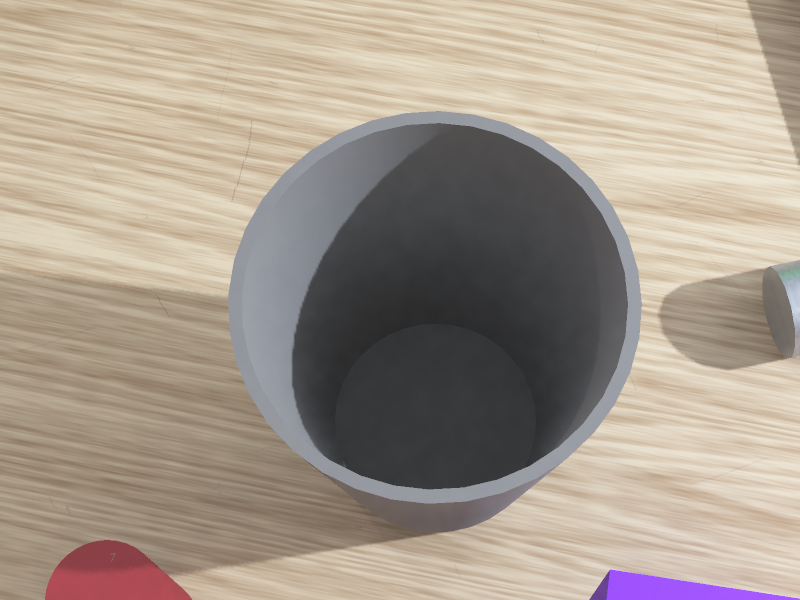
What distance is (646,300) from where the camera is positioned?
1.485 feet

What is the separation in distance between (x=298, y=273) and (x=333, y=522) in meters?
0.09

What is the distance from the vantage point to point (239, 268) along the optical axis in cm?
34.0

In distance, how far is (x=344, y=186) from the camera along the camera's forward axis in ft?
1.19

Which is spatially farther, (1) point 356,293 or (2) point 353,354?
(2) point 353,354

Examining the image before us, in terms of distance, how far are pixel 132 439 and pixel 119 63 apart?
120 millimetres

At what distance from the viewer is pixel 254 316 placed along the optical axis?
348mm

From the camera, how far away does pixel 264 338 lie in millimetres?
357

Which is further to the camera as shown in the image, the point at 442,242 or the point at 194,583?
the point at 194,583

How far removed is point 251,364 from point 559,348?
0.331 feet

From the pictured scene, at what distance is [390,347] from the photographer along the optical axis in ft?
1.46

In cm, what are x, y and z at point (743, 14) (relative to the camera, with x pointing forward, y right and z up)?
(48.2, 10.7, 8.9)

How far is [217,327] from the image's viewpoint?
453 millimetres

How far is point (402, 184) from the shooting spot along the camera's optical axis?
1.225 feet

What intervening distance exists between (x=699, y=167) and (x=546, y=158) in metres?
0.13

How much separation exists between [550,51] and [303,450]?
7.83 inches

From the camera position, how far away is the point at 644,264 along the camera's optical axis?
45.6 cm

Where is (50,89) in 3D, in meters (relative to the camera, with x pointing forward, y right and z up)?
(0.479, -0.108, 0.065)

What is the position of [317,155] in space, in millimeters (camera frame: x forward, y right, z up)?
(348, -19, 33)

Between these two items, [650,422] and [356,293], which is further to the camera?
[650,422]

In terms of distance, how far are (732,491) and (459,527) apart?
0.259 ft
